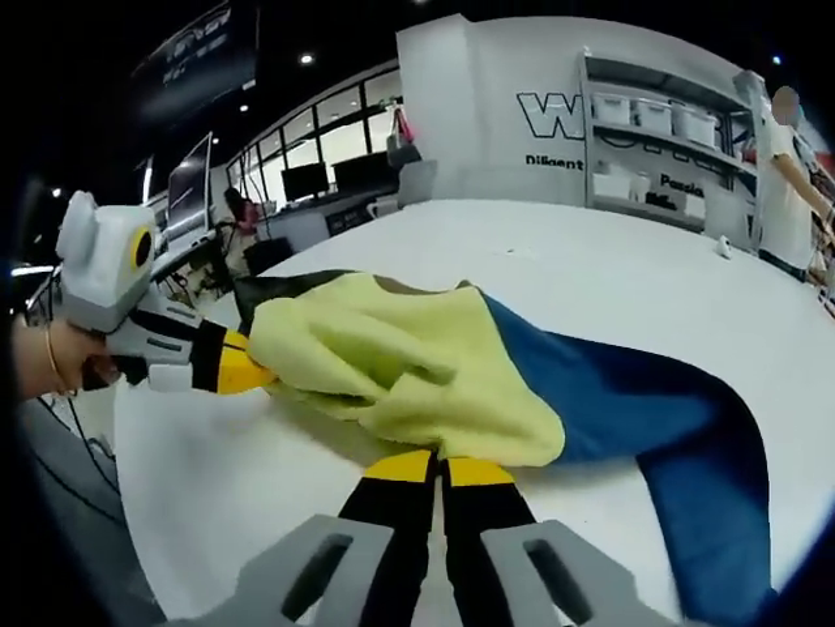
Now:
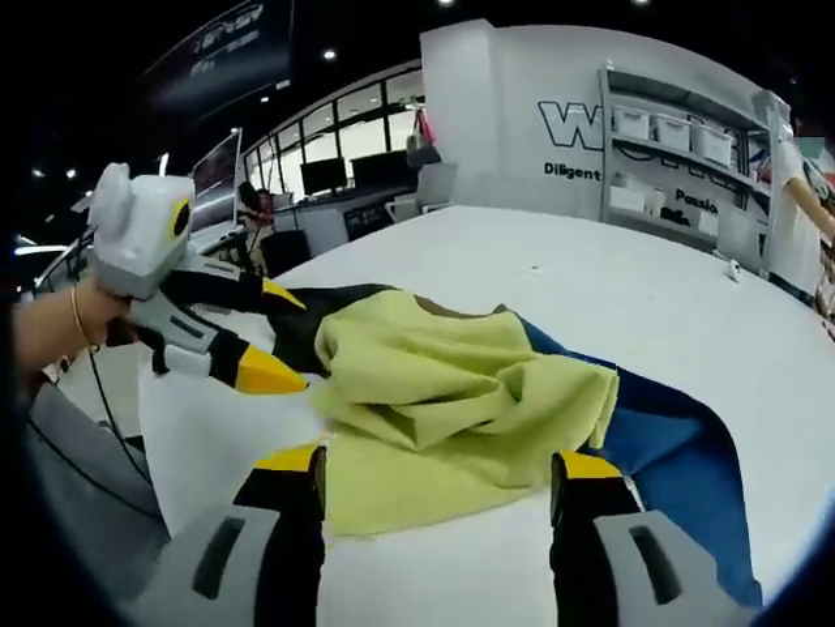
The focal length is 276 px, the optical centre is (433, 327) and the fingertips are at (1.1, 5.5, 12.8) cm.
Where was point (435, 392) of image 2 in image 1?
[380, 372]
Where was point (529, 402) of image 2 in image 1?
[486, 384]
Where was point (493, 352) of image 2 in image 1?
[451, 329]
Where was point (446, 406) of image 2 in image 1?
[395, 389]
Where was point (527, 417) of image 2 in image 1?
[487, 402]
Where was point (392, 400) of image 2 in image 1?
[336, 383]
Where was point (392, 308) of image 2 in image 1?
[348, 293]
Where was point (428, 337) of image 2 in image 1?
[382, 315]
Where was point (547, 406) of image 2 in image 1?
[510, 388]
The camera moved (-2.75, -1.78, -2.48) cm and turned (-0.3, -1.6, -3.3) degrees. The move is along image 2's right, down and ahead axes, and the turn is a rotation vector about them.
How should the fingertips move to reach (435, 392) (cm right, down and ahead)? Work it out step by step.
In image 1: (380, 372)
Lens distortion: small
Corrected for the turn = (380, 372) rotated by (0.3, 1.6, 3.3) degrees = (386, 367)
Disparity in x = 386 − 435 = -49 px
Pixels from centre = 386 − 433 = -47 px
Depth = (focal length × move right − pixels from centre × move ahead) / disparity = (276 × (-2.75) − (-47) × (-2.48)) / (-49) = (-759 − 116.56) / (-49) = -875.56 / (-49) = 17.9 cm
Right of the camera = (x − centre x) × depth / focal length = (435 − 433) × 17.9 / 276 = 0.1 cm
Down from the camera = (y − centre y) × depth / focal length = (392 − 327) × 17.9 / 276 = 4.2 cm
Offset = (right, down, depth) − fingertips = (0.1, 4.2, 17.9) − (1.1, 5.5, 12.8) = (-1.0, -1.3, 5.1) cm
If I closed now, would that point be between the fingertips? no
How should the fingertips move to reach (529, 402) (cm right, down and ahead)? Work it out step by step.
In image 1: (486, 384)
Lens distortion: too large to triangulate
Estimated depth ≈ 14.6 cm
Right of the camera ≈ 5.4 cm
Down from the camera ≈ 4.3 cm
Offset = (right, down, depth) − fingertips = (5.4, 4.3, 14.6) − (1.1, 5.5, 12.8) = (4.3, -1.2, 1.8) cm
If I closed now, would that point be between the fingertips? no
